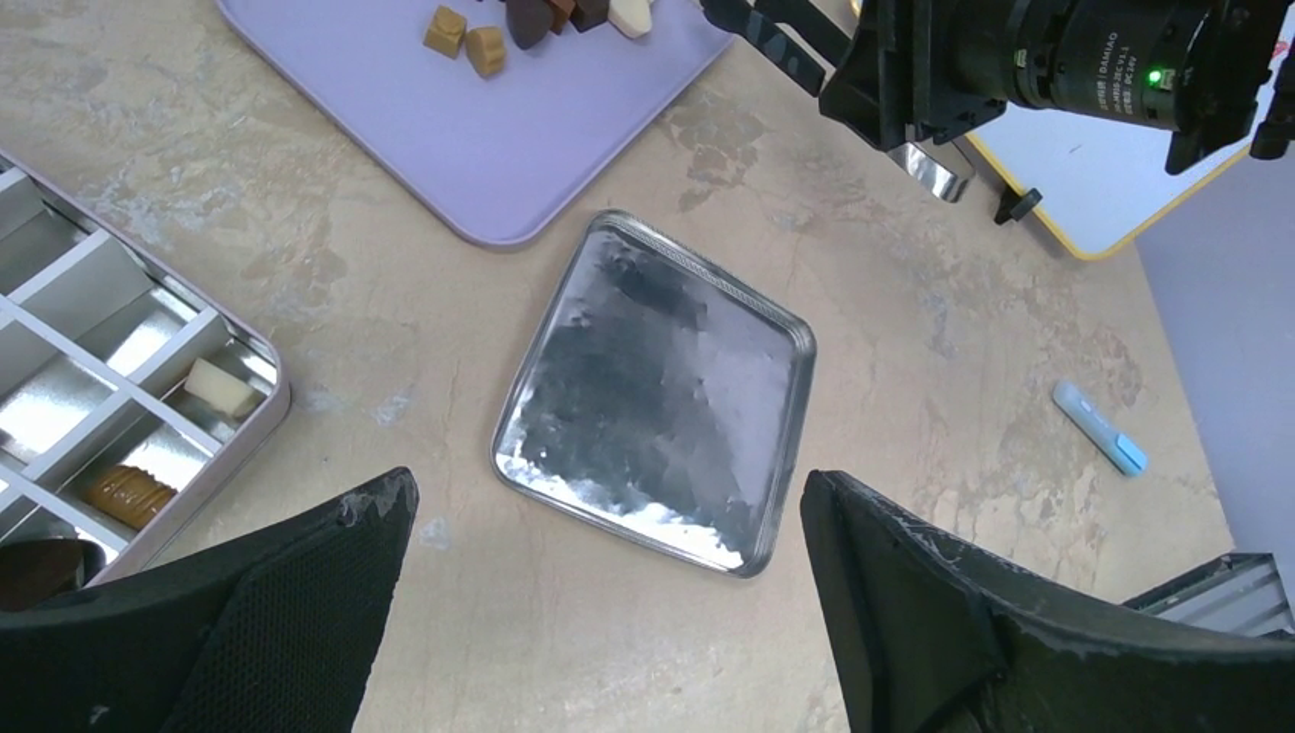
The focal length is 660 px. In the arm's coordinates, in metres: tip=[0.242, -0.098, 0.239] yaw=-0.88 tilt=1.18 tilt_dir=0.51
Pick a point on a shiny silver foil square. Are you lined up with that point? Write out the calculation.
Shiny silver foil square: pixel (657, 390)
Spot straight below the gripper: (460, 538)
Gap right in the picture ≈ 0.111 m
Gap up in the picture ≈ 0.093 m
Picture right, in the arm's axes = (cos(yaw), sin(yaw)) = (cos(-0.88), sin(-0.88)) = (0.637, -0.771)
Picture up, in the arm's axes = (-sin(yaw), cos(yaw)) = (0.771, 0.637)
Move = gap right × picture right + gap up × picture up = 0.111 × (0.637, -0.771) + 0.093 × (0.771, 0.637) = (0.142, -0.026) m
Target = tip + move = (0.242, -0.098) + (0.142, -0.026) = (0.384, -0.124) m
Distance to move = √(0.142² + (-0.026)²) = 0.144 m
Lined up (within 0.02 m)? 0.144 ≥ 0.02, so no
